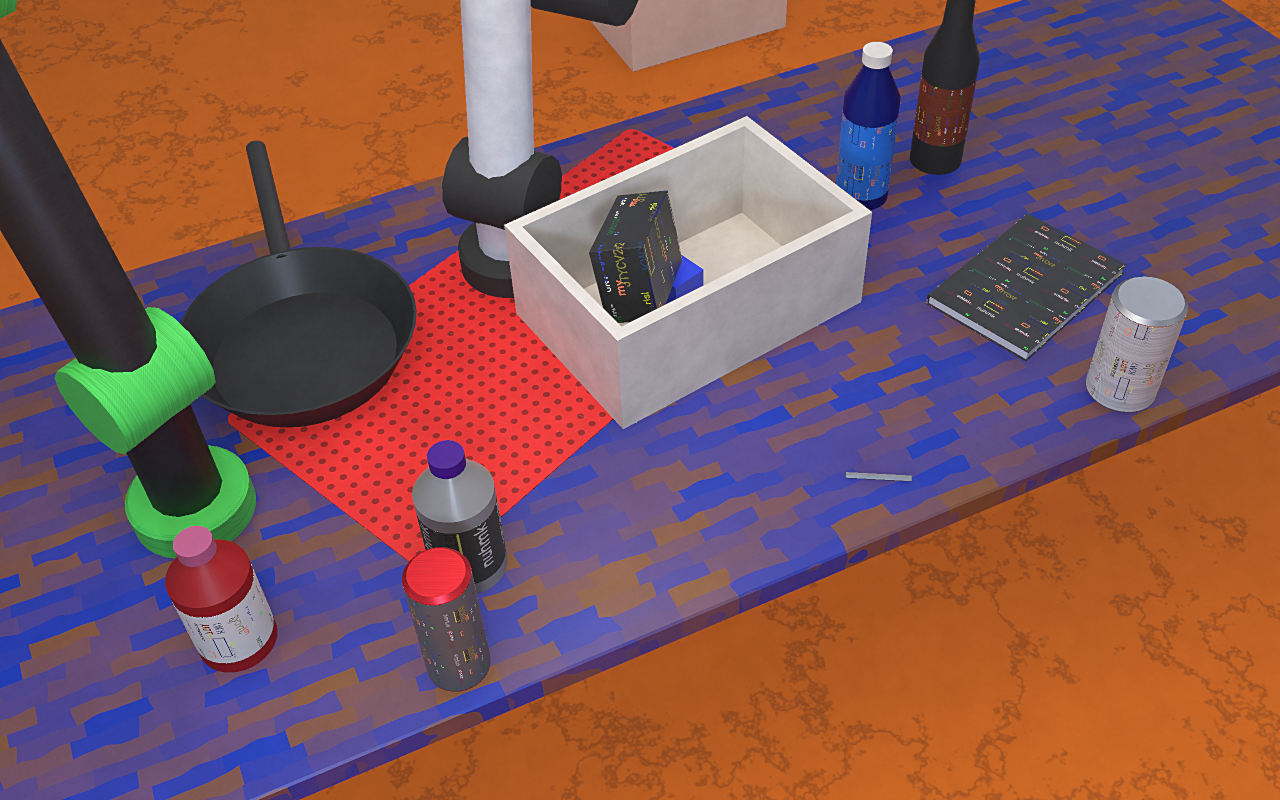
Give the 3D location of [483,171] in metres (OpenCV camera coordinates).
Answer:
(-0.156, -0.227, 1.315)

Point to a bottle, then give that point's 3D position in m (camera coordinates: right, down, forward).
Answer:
(869, 129), at (0.244, -0.287, 1.402)

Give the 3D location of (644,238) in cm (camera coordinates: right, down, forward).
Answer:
(0.4, -15.1, 123.8)

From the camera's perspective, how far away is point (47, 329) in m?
1.394

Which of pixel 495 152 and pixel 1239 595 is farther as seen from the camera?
pixel 1239 595

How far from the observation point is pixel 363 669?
1101 millimetres

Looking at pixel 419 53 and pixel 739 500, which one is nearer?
pixel 739 500

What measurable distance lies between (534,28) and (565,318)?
176.2cm

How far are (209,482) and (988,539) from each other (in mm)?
1156

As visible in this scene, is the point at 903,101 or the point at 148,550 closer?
the point at 148,550

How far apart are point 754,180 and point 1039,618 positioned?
2.576 ft

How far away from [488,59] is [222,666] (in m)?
0.594

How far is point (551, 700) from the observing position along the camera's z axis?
175.1 cm

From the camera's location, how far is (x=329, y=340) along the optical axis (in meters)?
1.361

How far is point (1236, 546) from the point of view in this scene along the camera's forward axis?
6.177ft

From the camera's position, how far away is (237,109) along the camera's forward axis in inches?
106.13

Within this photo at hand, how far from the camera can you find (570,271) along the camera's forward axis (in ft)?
4.511

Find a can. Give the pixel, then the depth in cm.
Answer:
[447,618], 100.3 cm

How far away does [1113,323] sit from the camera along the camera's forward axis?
3.957 ft
